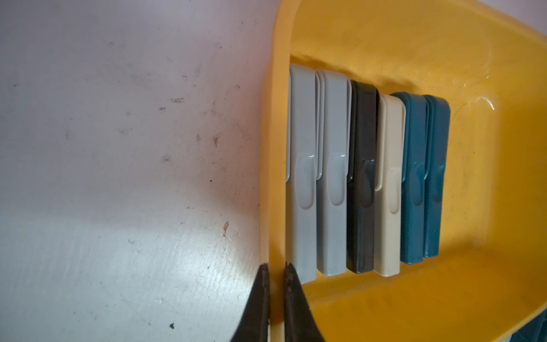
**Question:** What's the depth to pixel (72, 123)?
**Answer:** Depth: 11.1cm.

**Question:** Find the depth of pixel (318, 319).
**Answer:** About 16.2cm from the camera.

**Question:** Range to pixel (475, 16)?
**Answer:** I'd say 12.4cm.

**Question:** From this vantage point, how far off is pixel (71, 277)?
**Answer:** Close to 11.6cm.

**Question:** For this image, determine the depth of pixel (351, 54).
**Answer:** Approximately 15.4cm.

